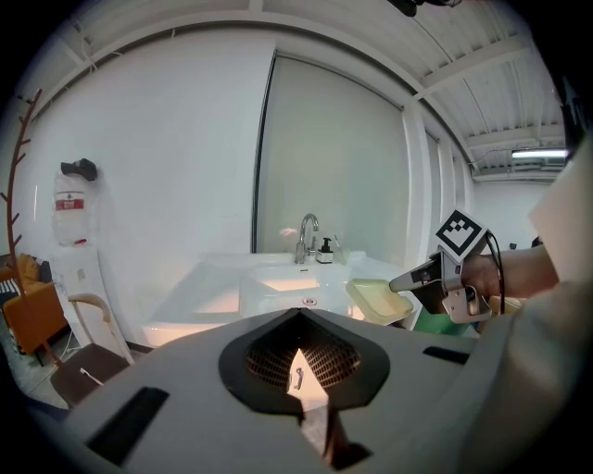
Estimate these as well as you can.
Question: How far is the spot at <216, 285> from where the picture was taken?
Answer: Around 43.2 centimetres

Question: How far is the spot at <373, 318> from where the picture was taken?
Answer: Around 19.1 centimetres

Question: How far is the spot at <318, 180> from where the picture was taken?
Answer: Around 94.2 centimetres

